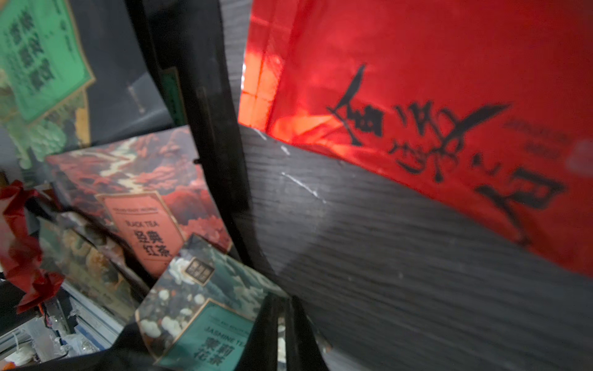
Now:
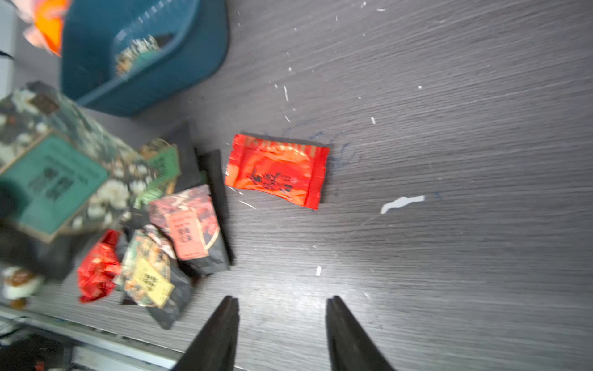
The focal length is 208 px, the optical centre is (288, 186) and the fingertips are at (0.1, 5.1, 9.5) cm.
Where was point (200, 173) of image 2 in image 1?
[158, 78]
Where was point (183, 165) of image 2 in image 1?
[94, 50]
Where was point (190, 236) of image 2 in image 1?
[165, 248]
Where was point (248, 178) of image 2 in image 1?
[323, 113]
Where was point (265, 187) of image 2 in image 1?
[396, 160]
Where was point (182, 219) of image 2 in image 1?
[137, 213]
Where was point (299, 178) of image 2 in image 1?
out of view
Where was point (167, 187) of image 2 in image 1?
[74, 122]
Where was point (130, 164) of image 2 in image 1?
out of view
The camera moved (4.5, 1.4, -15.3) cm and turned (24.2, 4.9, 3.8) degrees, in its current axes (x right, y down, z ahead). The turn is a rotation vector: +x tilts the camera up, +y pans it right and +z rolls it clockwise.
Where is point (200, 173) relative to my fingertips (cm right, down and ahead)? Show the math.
Same point in image 1: (158, 78)
Lens distortion: small
Without the rotation = (158, 78) rotated by (-24.2, -4.9, -3.8) degrees = (144, 180)
Shift in x = 144 − 200 = -56 px
Pixels from centre = 144 − 288 = -144 px
Depth = (focal length × move right − pixels from centre × move ahead) / shift = (208 × 4.5 − (-144) × (-15.3)) / (-56) = (936 − 2203.2) / (-56) = -1267.2 / (-56) = 22.6 cm
Right of the camera = (x − centre x) × depth / focal length = (200 − 288) × 22.6 / 208 = -9.6 cm
Down from the camera = (y − centre y) × depth / focal length = (173 − 186) × 22.6 / 208 = -1.4 cm
From the fingertips = (right, down, depth) − fingertips = (-9.6, -1.4, 22.6) − (0.1, 5.1, 9.5) = (-9.7, -6.5, 13.1) cm
Is that point where the fingertips would close? no
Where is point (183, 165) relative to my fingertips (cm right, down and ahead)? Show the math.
Same point in image 1: (94, 50)
Lens distortion: small
Without the rotation = (94, 50) rotated by (-24.2, -4.9, -3.8) degrees = (87, 159)
Shift in x = 87 − 183 = -96 px
Pixels from centre = 87 − 288 = -201 px
Depth = (focal length × move right − pixels from centre × move ahead) / shift = (208 × 4.5 − (-201) × (-15.3)) / (-96) = (936 − 3075.3) / (-96) = -2139.3 / (-96) = 22.3 cm
Right of the camera ≈ -11.3 cm
Down from the camera ≈ -2.1 cm
From the fingertips = (right, down, depth) − fingertips = (-11.3, -2.1, 22.3) − (0.1, 5.1, 9.5) = (-11.4, -7.2, 12.8) cm
Is that point where the fingertips would close? no
